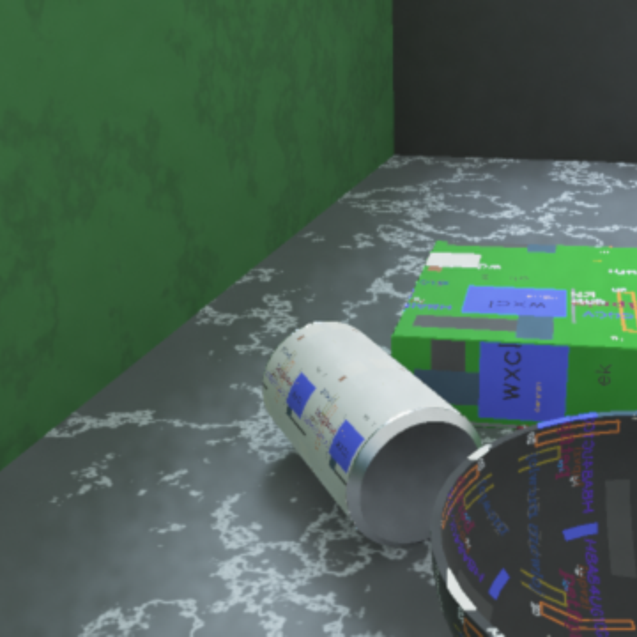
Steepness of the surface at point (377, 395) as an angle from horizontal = 14 deg
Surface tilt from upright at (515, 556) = 41 deg
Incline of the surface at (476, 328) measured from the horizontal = 0 deg
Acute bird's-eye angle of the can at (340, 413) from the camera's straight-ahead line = 20 deg
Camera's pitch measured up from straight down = 69 deg
